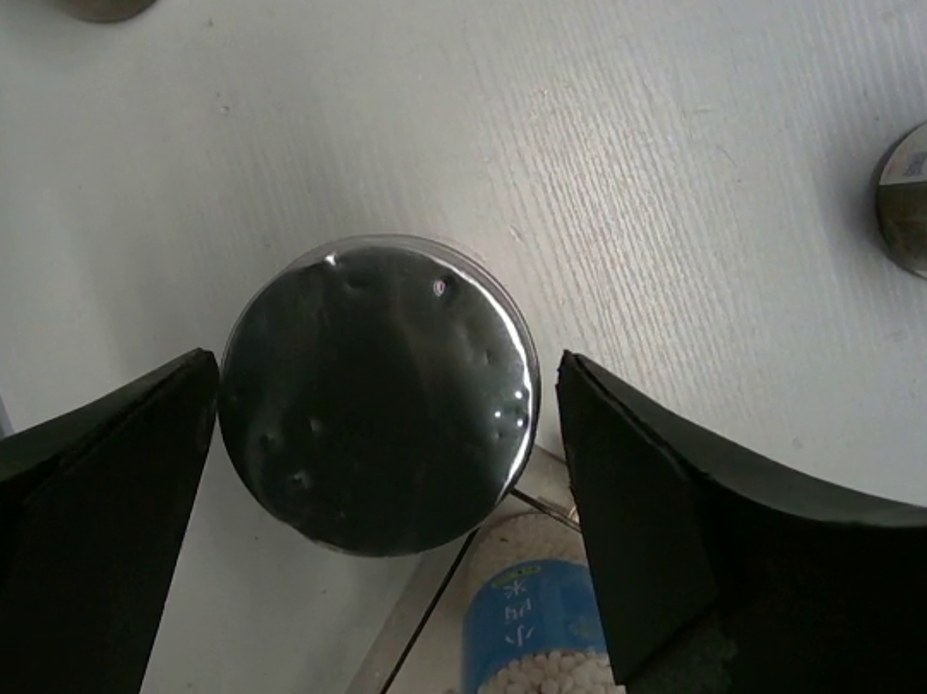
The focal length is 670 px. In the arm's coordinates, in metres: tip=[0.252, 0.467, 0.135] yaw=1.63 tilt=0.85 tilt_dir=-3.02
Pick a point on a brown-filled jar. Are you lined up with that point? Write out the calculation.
Brown-filled jar: pixel (919, 196)
Where the gripper would land, going straight down: (386, 367)
Error right in the picture ≈ 0.168 m
Error up in the picture ≈ 0.048 m
Picture right, in the arm's axes = (cos(yaw), sin(yaw)) = (cos(1.63), sin(1.63)) = (-0.059, 0.998)
Picture up, in the arm's axes = (-sin(yaw), cos(yaw)) = (-0.998, -0.059)
Move = error right × picture right + error up × picture up = 0.168 × (-0.059, 0.998) + 0.048 × (-0.998, -0.059) = (-0.058, 0.165) m
Target = tip + move = (0.252, 0.467) + (-0.058, 0.165) = (0.194, 0.632) m
Distance to move = √((-0.058)² + 0.165²) = 0.175 m
Lined up (within 0.02 m)? 0.175 ≥ 0.02, so no
